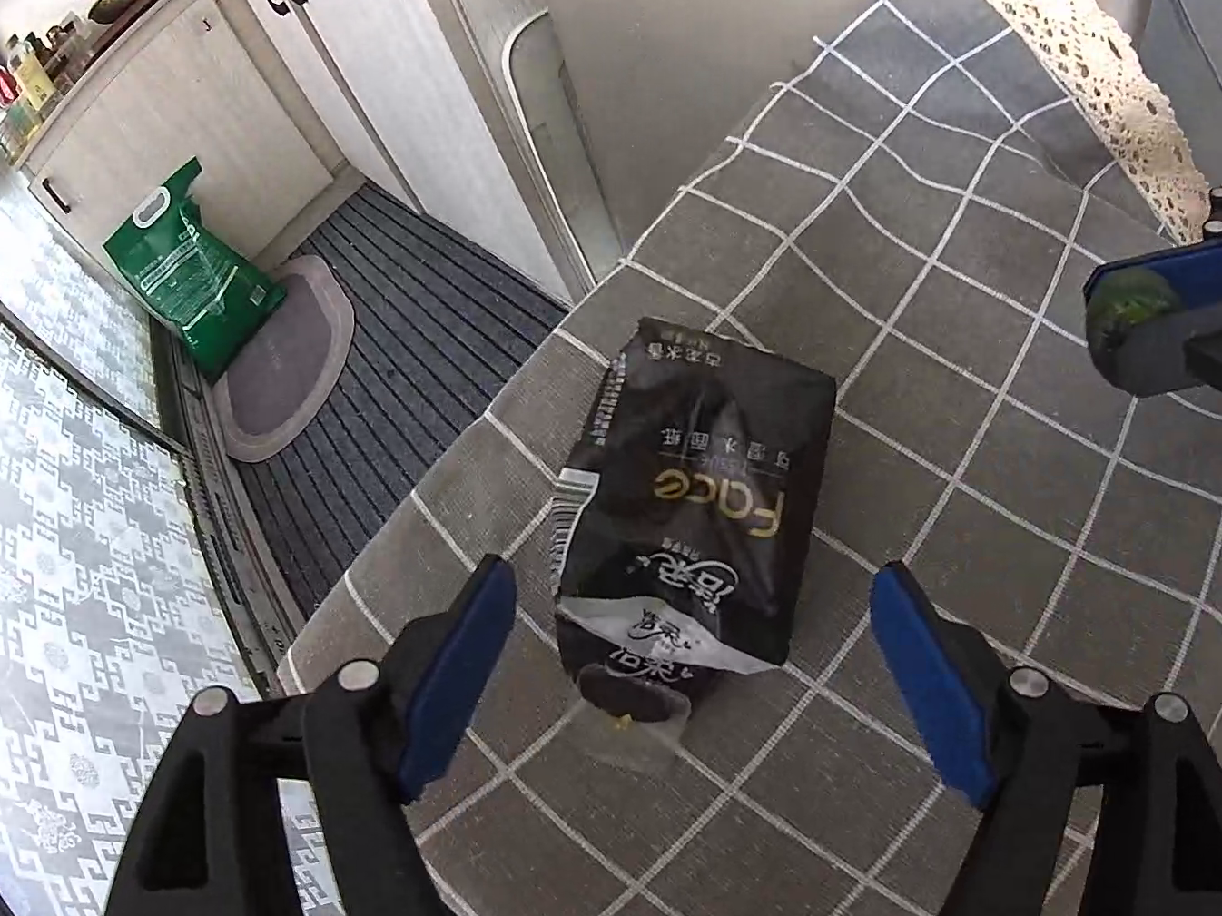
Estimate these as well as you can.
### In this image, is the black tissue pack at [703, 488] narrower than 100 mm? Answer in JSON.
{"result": true}

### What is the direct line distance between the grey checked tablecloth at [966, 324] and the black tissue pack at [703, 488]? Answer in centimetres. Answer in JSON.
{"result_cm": 10.2}

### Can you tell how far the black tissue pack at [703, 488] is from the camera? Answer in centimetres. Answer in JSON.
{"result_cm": 11.7}

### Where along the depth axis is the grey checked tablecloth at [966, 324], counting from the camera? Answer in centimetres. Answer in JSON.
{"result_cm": 15.7}

